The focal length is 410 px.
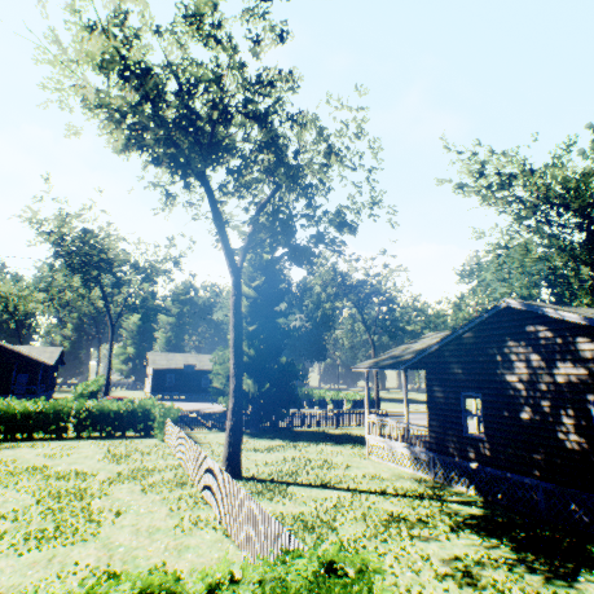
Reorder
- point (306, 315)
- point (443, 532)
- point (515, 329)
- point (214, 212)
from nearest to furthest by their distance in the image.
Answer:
point (443, 532)
point (515, 329)
point (214, 212)
point (306, 315)

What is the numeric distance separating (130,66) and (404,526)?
19803 mm

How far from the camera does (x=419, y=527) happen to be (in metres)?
12.2

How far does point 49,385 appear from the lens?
54417 millimetres

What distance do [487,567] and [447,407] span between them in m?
7.80

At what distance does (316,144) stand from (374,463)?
17295 mm

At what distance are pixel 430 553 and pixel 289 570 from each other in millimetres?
6568

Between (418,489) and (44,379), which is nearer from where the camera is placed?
(418,489)

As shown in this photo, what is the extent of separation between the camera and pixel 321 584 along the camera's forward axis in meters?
5.07

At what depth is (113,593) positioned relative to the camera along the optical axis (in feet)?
15.5

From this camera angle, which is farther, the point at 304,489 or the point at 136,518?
the point at 304,489

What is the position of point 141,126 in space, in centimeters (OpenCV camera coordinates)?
(-651, -720, 1666)

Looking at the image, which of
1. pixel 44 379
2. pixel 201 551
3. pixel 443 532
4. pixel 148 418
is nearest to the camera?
pixel 201 551

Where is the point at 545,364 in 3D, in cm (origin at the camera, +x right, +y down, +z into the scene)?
(789, 206, 1346)

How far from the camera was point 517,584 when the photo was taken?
30.2 feet

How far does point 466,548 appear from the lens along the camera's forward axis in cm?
1101

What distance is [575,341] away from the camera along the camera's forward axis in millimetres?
12611

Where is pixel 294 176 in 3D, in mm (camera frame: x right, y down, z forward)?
(-152, -6647, 22009)

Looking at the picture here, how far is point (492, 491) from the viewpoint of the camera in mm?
15228

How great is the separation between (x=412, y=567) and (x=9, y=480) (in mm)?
14400

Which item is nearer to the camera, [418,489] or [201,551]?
[201,551]

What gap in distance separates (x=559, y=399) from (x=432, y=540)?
5.71 meters

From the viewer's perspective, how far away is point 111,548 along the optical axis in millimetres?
10382
